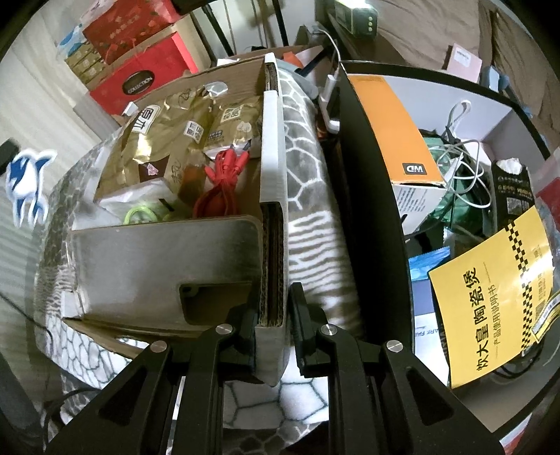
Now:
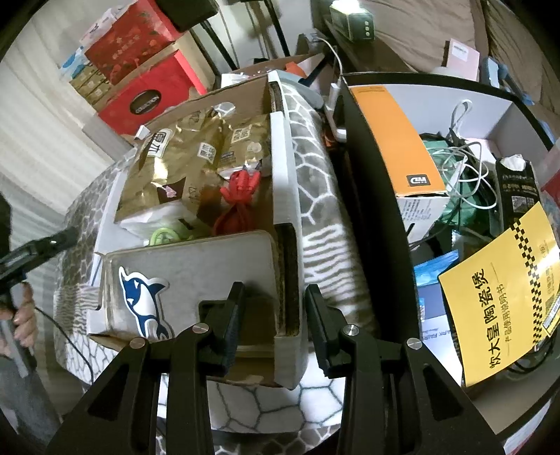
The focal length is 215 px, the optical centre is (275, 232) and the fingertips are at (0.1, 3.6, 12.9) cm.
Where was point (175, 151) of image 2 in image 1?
[161, 128]
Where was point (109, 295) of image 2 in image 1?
[83, 277]
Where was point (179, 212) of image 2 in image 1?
[160, 191]
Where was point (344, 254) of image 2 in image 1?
[331, 242]
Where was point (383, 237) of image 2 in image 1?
[375, 227]
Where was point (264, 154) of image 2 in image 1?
[253, 135]
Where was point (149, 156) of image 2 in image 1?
[134, 132]
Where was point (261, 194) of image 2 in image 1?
[248, 176]
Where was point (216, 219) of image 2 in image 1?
[197, 199]
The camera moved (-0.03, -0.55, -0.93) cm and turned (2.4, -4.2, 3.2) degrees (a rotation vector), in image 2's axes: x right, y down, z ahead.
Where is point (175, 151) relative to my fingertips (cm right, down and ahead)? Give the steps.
In image 1: (161, 128)
Lens distortion: too large to triangulate
Depth ≈ 17.5 cm
Right of the camera ≈ -9.3 cm
Down from the camera ≈ -7.5 cm
From the fingertips = (right, down, depth) - fingertips = (-9.3, -7.5, 17.5) - (0.1, 3.6, 12.9) = (-9.4, -11.1, 4.6) cm
Would the fingertips close on that exact spot? no
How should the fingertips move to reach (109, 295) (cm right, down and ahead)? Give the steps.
In image 1: (83, 277)
Lens distortion: too large to triangulate
Depth ≈ 14.7 cm
Right of the camera ≈ -15.2 cm
Down from the camera ≈ 5.8 cm
From the fingertips = (right, down, depth) - fingertips = (-15.2, 5.8, 14.7) - (0.1, 3.6, 12.9) = (-15.3, 2.2, 1.8) cm
Would the fingertips close on that exact spot? no
